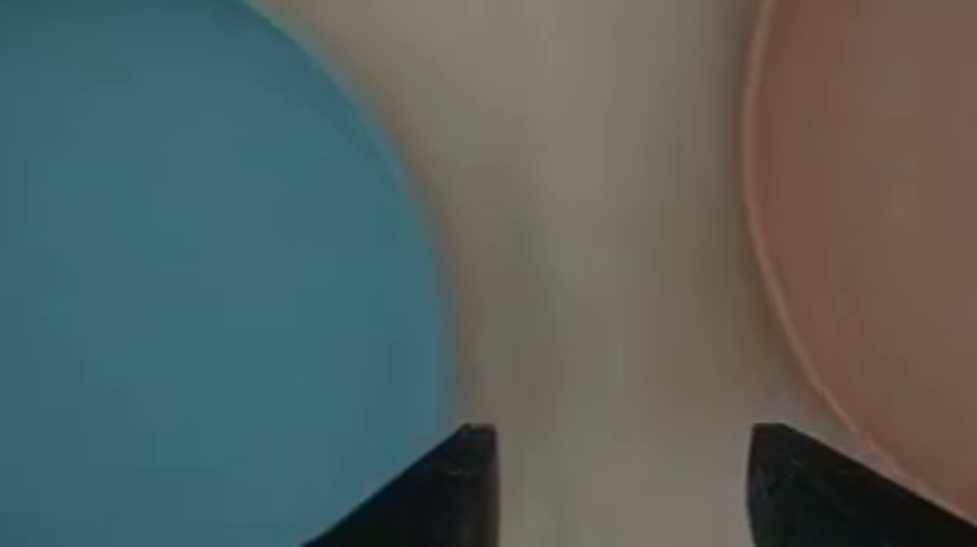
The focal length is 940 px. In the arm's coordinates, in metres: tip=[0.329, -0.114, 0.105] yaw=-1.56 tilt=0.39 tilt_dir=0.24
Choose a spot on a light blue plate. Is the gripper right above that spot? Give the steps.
Light blue plate: at (64, 332)
Spot straight below the gripper: (644, 411)
Error right in the picture ≈ -0.142 m
Error up in the picture ≈ 0.021 m
Picture right, in the arm's axes = (cos(yaw), sin(yaw)) = (cos(-1.56), sin(-1.56)) = (0.011, -1.000)
Picture up, in the arm's axes = (-sin(yaw), cos(yaw)) = (1.000, 0.011)
Move = error right · picture right + error up · picture up = -0.142 · (0.011, -1.000) + 0.021 · (1.000, 0.011) = (0.019, 0.142) m
New position = tip + move = (0.329, -0.114) + (0.019, 0.142) = (0.348, 0.028) m
Distance to move = √(0.019² + 0.142²) = 0.143 m
Lined up (within 0.02 m)? 0.143 ≥ 0.02, so no
